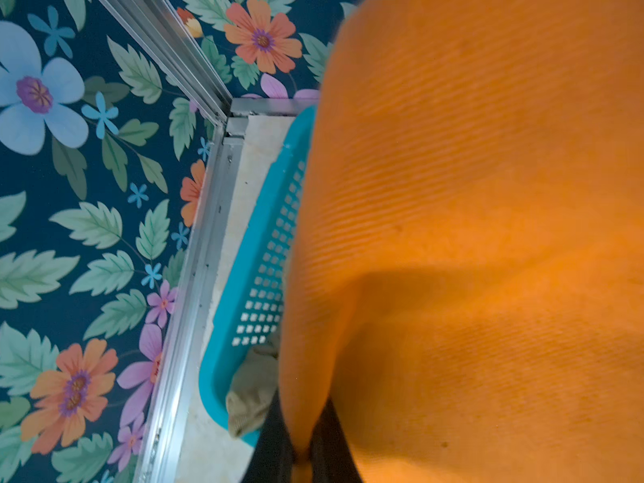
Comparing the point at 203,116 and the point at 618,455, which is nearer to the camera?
the point at 618,455

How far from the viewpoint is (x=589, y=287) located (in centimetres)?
7.6

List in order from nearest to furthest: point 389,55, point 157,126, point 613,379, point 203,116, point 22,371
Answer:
point 389,55, point 613,379, point 22,371, point 157,126, point 203,116

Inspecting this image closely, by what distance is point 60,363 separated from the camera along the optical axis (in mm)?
255

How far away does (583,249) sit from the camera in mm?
70

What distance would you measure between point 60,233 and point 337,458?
311 mm

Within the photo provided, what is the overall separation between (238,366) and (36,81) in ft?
0.903

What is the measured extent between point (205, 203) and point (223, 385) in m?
0.263

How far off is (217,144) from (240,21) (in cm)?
16.4

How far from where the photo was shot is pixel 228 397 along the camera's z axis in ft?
0.616

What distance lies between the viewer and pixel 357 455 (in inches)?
3.50

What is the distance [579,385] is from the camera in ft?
0.261

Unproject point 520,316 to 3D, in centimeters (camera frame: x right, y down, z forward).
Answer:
(5.7, 2.0, 8.1)

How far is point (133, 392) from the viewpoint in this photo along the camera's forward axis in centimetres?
34.4

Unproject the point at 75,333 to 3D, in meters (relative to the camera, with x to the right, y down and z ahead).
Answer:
(-0.256, 0.089, 0.265)

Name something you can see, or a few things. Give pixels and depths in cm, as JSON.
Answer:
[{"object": "khaki pants", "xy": [253, 389], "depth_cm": 19.4}]

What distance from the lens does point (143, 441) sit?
37.0cm

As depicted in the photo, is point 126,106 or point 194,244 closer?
point 126,106
